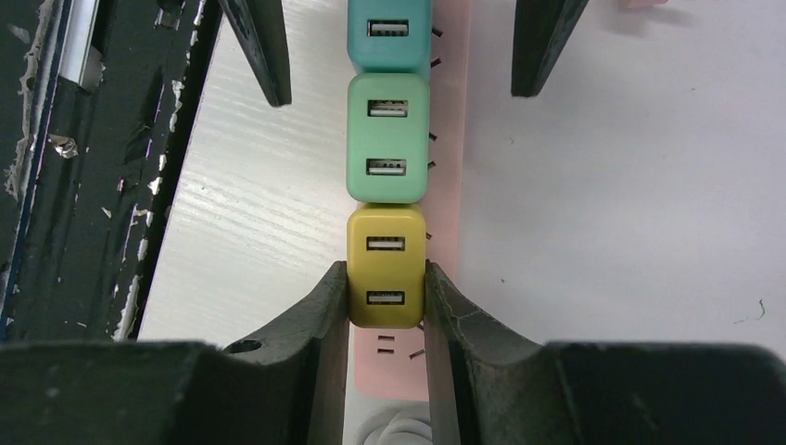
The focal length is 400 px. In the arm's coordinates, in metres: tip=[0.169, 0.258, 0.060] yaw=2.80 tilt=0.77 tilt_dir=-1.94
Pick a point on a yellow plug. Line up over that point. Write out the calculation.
Yellow plug: pixel (386, 227)
Spot straight below the gripper: (386, 269)
Error right in the image: about -0.001 m
Error up in the image: about 0.019 m
Image right, in the arm's axes = (cos(yaw), sin(yaw)) = (cos(2.80), sin(2.80)) = (-0.942, 0.335)
Image up, in the arm's axes = (-sin(yaw), cos(yaw)) = (-0.335, -0.942)
Move = error right * image right + error up * image up = -0.001 * (-0.942, 0.335) + 0.019 * (-0.335, -0.942) = (-0.005, -0.018) m
Goal = tip + move = (0.169, 0.258) + (-0.005, -0.018) = (0.164, 0.240) m
Length of the move = sqrt((-0.005)^2 + (-0.018)^2) = 0.019 m
Lined up already (within 0.02 m)? 0.019 < 0.02, so yes
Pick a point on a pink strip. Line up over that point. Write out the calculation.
Pink strip: pixel (388, 373)
Spot straight below the gripper: (386, 269)
Error right in the image: about 0.001 m
Error up in the image: about -0.065 m
Image right, in the arm's axes = (cos(yaw), sin(yaw)) = (cos(2.80), sin(2.80)) = (-0.942, 0.335)
Image up, in the arm's axes = (-sin(yaw), cos(yaw)) = (-0.335, -0.942)
Move = error right * image right + error up * image up = 0.001 * (-0.942, 0.335) + (-0.065) * (-0.335, -0.942) = (0.021, 0.062) m
Goal = tip + move = (0.169, 0.258) + (0.021, 0.062) = (0.190, 0.320) m
Length of the move = sqrt(0.021^2 + 0.062^2) = 0.065 m
Lined up already (within 0.02 m)? 0.065 >= 0.02, so no
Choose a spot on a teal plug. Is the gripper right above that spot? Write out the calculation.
Teal plug: pixel (388, 95)
Spot straight below the gripper: (386, 269)
Error right in the image: about 0.000 m
Error up in the image: about 0.059 m
Image right, in the arm's axes = (cos(yaw), sin(yaw)) = (cos(2.80), sin(2.80)) = (-0.942, 0.335)
Image up, in the arm's axes = (-sin(yaw), cos(yaw)) = (-0.335, -0.942)
Move = error right * image right + error up * image up = 0.000 * (-0.942, 0.335) + 0.059 * (-0.335, -0.942) = (-0.020, -0.056) m
Goal = tip + move = (0.169, 0.258) + (-0.020, -0.056) = (0.149, 0.202) m
Length of the move = sqrt((-0.020)^2 + (-0.056)^2) = 0.059 m
Lined up (within 0.02 m)? 0.059 >= 0.02, so no
